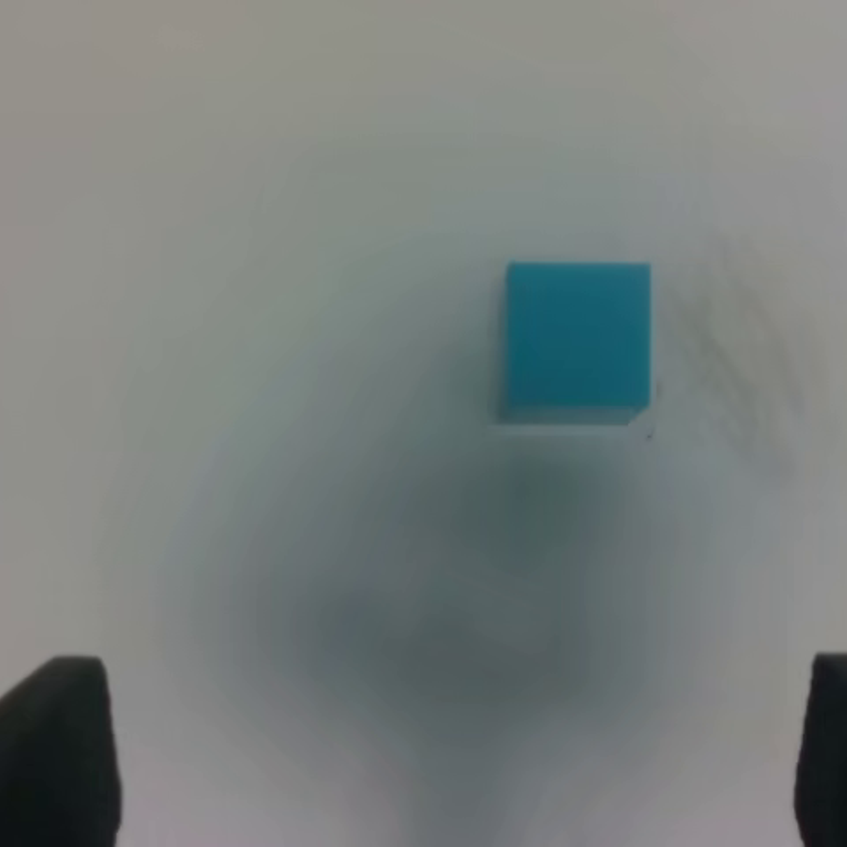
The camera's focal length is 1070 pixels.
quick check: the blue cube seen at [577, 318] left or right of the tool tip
Right
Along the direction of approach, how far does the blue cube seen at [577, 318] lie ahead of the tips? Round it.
0.18 metres
